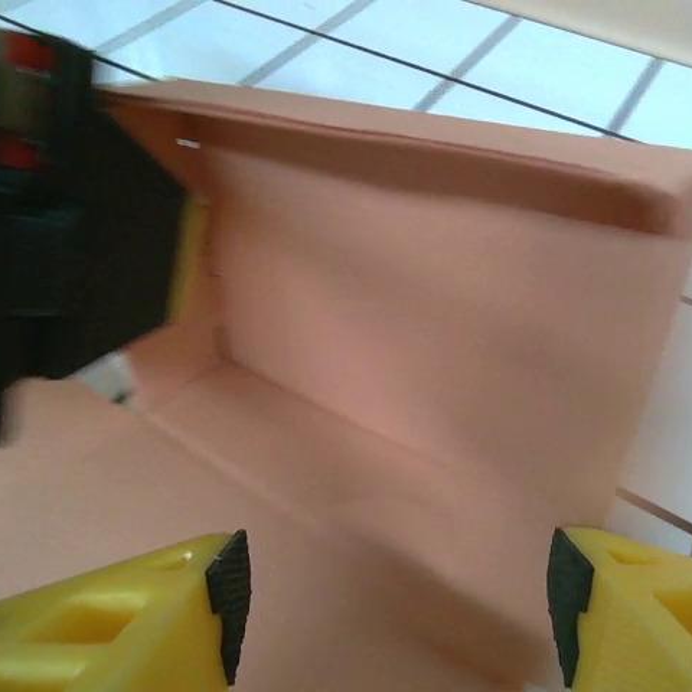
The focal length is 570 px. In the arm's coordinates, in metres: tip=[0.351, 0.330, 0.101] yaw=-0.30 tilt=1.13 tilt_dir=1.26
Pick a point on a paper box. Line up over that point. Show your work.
Paper box: pixel (395, 446)
Spot straight below the gripper: (390, 663)
Error right in the image ≈ 0.003 m
Error up in the image ≈ 0.068 m
Image right, in the arm's axes = (cos(yaw), sin(yaw)) = (cos(-0.30), sin(-0.30)) = (0.955, -0.296)
Image up, in the arm's axes = (-sin(yaw), cos(yaw)) = (0.296, 0.955)
Move = error right × image right + error up × image up = 0.003 × (0.955, -0.296) + 0.068 × (0.296, 0.955) = (0.023, 0.064) m
Target = tip + move = (0.351, 0.330) + (0.023, 0.064) = (0.374, 0.394) m
Length of the move = √(0.023² + 0.064²) = 0.068 m
Lined up to begin with (within 0.02 m)? 0.068 ≥ 0.02, so no
